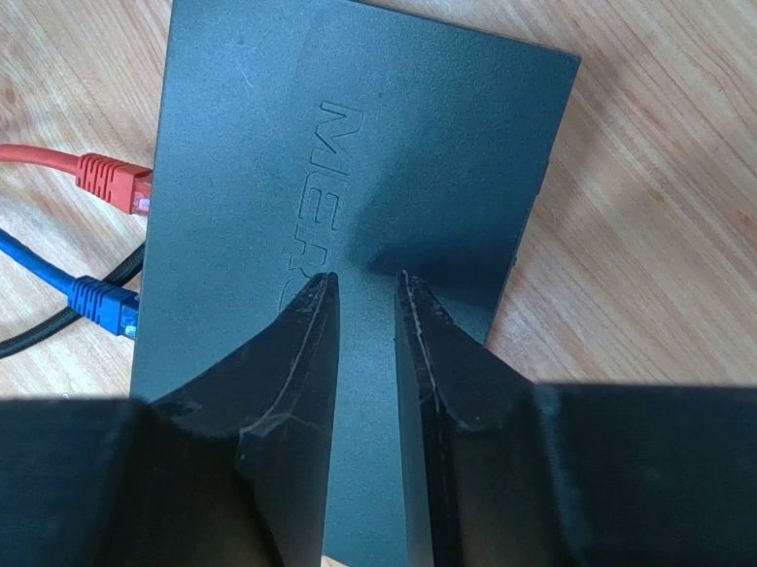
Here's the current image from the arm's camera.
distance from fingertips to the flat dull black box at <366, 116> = 0.041 metres.
